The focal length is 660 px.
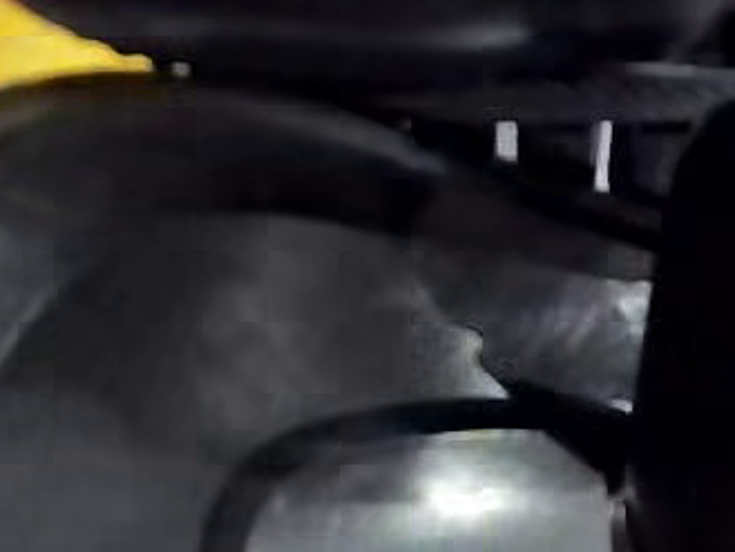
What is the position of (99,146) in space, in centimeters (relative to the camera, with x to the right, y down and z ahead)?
(-2.7, -1.3, 7.6)

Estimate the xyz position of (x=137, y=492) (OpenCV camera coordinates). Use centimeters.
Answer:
(-2.5, 2.4, 8.2)

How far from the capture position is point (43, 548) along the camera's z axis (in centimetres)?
8.0

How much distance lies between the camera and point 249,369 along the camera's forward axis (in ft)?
0.26

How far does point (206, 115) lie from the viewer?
0.07 meters

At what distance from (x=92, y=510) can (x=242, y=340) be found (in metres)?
0.02

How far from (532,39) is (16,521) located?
0.237 feet

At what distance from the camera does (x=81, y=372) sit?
0.269 ft

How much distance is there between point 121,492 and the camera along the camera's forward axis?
0.08 metres

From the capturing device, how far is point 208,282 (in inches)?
3.14

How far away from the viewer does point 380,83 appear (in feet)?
0.20

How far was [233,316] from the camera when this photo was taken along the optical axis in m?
0.08

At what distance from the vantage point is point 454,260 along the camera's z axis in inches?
2.86

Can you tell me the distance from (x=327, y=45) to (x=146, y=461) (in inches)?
2.01

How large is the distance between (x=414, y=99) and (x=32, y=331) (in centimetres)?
4.9

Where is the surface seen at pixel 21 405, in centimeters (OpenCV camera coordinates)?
(-3.6, 1.4, 8.2)
